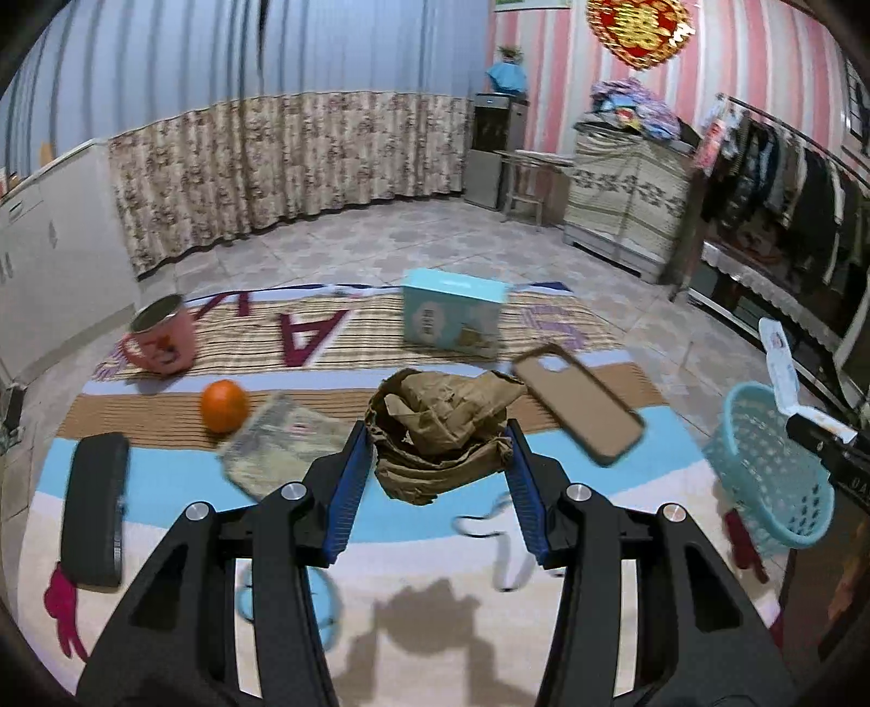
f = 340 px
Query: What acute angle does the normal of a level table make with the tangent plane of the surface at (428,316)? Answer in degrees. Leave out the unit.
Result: 1
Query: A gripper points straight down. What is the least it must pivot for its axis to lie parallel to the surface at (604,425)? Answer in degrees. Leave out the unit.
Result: 89
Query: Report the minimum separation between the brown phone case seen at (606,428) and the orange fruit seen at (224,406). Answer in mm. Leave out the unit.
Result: 261
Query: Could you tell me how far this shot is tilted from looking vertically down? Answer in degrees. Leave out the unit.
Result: 51
